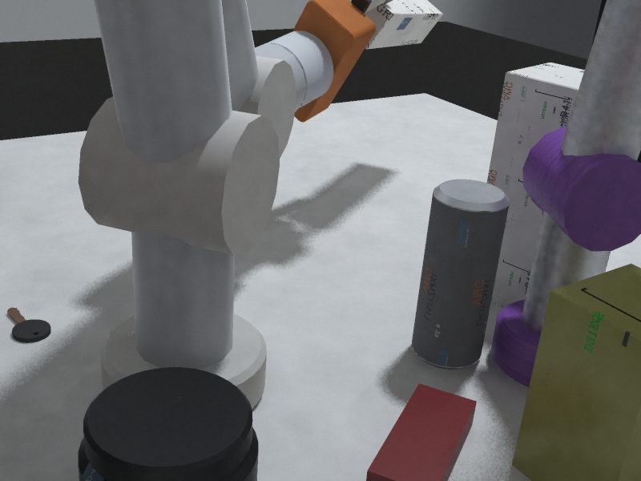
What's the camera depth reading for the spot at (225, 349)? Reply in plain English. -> 50.8 cm, roughly.
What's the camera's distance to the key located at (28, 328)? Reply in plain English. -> The camera is 58.2 cm from the key located at (28, 328).
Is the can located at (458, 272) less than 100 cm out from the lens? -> yes
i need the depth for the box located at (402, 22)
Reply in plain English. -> 79.3 cm.
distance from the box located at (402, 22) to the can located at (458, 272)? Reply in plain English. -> Roughly 35.2 cm in a straight line.
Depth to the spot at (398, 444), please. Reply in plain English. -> Somewhere near 46.7 cm.
